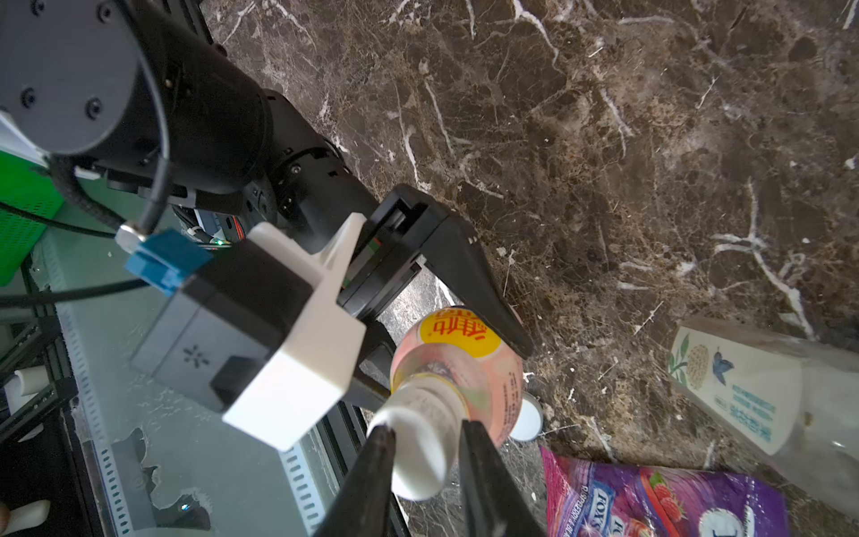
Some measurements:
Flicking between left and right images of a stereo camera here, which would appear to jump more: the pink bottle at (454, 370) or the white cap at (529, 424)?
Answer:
The pink bottle
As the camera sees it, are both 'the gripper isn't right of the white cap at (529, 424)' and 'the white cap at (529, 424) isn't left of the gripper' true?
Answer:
Yes
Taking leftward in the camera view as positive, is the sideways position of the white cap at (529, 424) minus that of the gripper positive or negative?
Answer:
Negative
